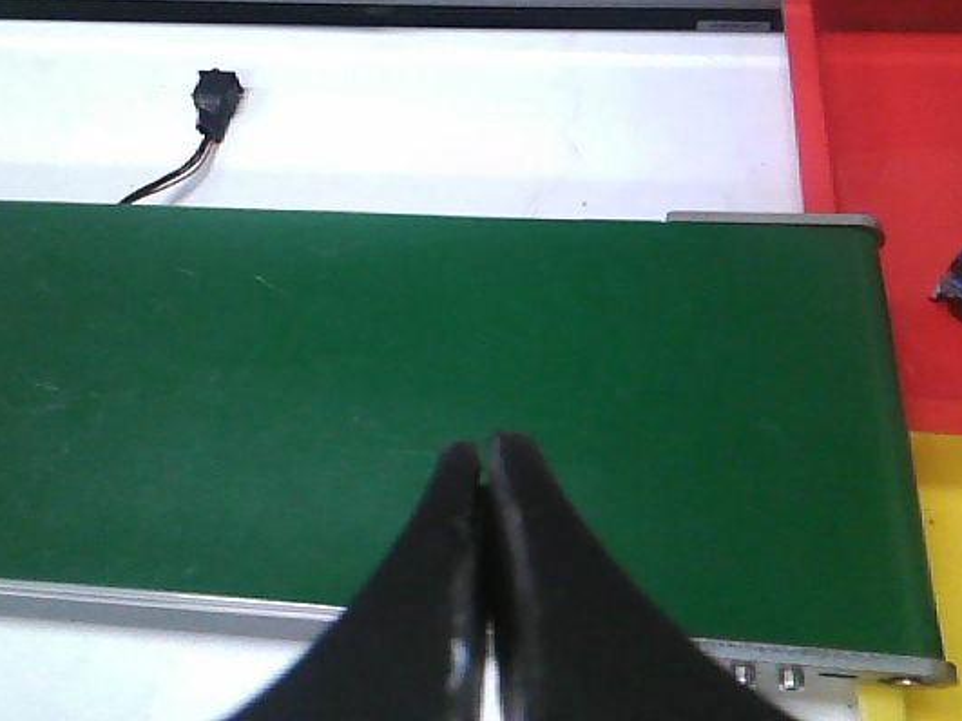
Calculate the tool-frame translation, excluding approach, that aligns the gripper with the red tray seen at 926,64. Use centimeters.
right: 22.1 / up: 0.7
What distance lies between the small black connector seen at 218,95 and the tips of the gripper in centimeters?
39.7
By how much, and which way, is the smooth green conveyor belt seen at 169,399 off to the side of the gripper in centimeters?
left: 11.4
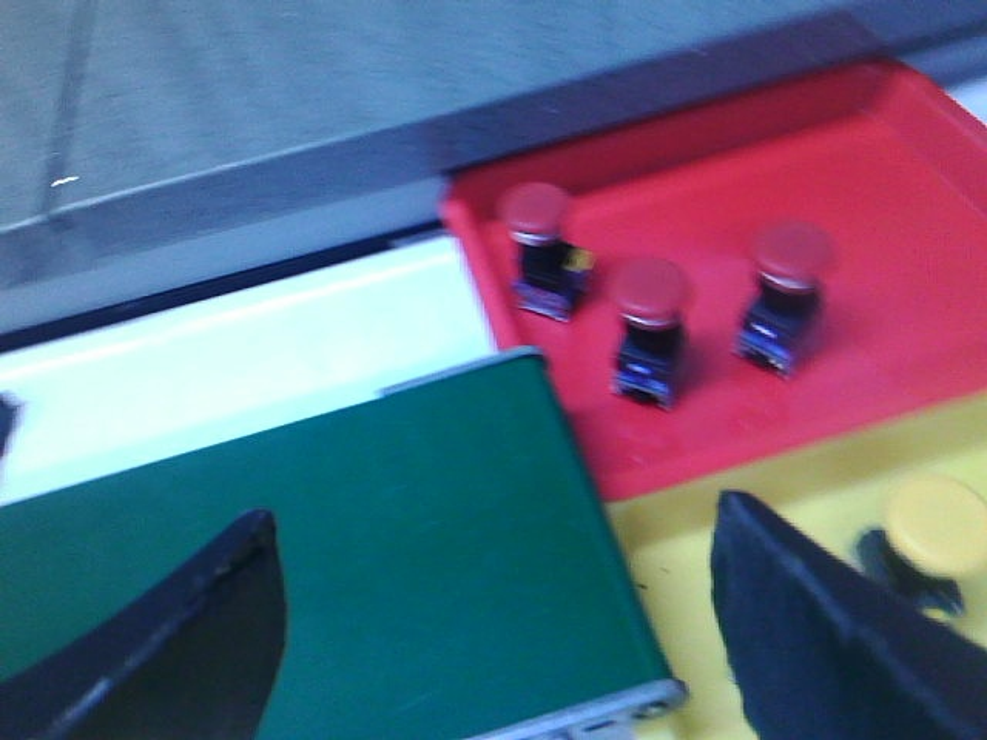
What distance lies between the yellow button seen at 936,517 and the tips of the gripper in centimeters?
22.0
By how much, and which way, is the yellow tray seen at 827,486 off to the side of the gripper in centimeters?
right: 15.3
